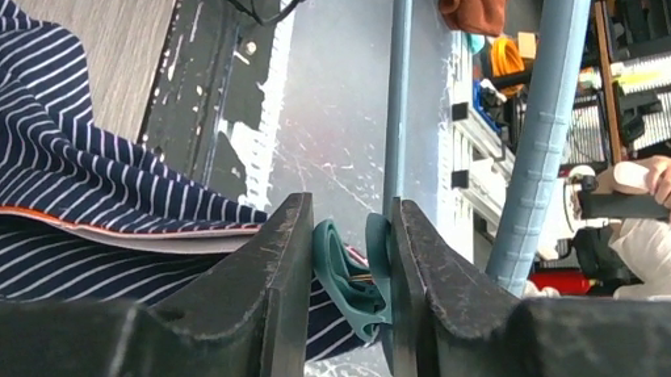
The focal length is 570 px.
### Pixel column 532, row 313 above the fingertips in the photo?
no

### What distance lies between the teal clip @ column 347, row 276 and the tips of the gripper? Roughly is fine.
roughly 19 millimetres

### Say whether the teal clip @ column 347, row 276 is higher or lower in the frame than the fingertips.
lower

